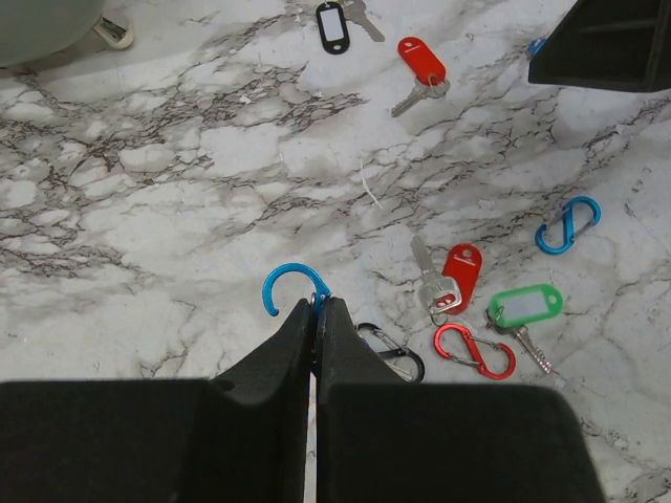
Looking through the camera, the blue S-shaped clip located at (291,285) is about 268 millimeters away.
Depth-wise, of the green-tagged key located at (524,307) and the spot at (239,75), the nearer is the green-tagged key located at (524,307).
Relative to the camera, the red-tagged key located at (457,275) sits at a depth of 266 millimeters.
In this image, the depth of the black clip located at (396,354) is roughly 248 millimeters.
